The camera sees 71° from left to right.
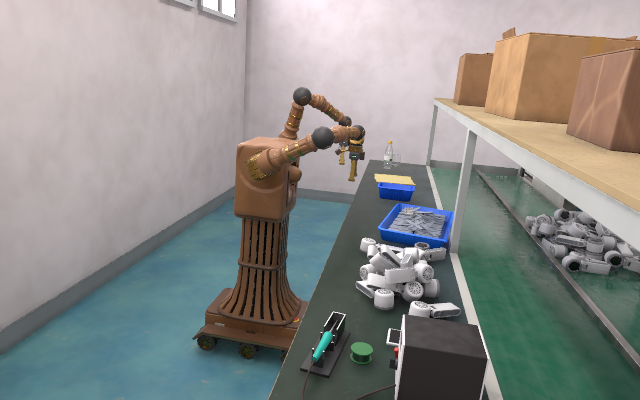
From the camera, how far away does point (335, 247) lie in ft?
5.976

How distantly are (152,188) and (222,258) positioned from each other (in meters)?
0.747

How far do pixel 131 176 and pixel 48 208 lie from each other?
0.768 metres

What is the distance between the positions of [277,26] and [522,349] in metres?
4.457

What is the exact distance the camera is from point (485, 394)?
1.017 m

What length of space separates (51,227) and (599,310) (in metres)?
2.539

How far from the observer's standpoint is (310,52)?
491.2cm

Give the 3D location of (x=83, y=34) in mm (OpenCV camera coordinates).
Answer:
(-1305, -914, 2494)

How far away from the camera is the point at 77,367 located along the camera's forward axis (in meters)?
2.135

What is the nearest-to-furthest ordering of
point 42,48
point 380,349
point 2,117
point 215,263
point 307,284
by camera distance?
point 380,349
point 2,117
point 42,48
point 307,284
point 215,263

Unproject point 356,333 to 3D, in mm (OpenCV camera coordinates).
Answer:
(99, 360, 1220)

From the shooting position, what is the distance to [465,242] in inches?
79.12

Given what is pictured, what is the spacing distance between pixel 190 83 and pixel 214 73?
0.516m

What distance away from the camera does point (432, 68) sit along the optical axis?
4735mm

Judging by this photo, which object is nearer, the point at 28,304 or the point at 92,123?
the point at 28,304

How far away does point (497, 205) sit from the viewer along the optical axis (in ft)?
8.828

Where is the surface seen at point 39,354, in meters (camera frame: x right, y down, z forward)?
(-1.370, 0.755, 2.206)

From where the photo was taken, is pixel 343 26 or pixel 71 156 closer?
pixel 71 156

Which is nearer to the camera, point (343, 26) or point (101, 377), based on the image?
point (101, 377)

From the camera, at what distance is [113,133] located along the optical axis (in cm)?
286.2

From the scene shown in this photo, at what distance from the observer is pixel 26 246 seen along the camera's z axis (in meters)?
2.272

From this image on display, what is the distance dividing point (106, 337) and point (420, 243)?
172.4 centimetres

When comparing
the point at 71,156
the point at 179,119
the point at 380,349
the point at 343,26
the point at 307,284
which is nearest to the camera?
the point at 380,349
